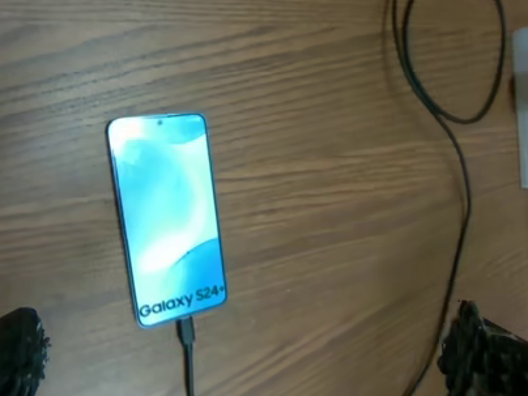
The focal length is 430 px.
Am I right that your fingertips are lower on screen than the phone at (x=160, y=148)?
Yes.

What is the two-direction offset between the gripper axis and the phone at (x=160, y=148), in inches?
Left: 2.7 in and down: 1.8 in.

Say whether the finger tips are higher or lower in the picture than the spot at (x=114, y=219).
Lower.

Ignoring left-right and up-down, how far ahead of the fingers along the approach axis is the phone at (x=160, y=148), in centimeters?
About 22.6 cm.

